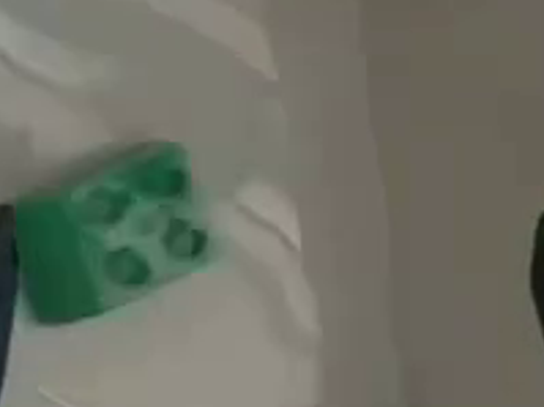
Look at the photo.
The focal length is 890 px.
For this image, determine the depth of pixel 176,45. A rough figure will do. 25 centimeters
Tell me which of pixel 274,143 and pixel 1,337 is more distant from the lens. pixel 274,143
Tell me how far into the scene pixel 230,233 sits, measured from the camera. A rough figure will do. 26 centimeters
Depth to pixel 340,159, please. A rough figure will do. 27 centimeters
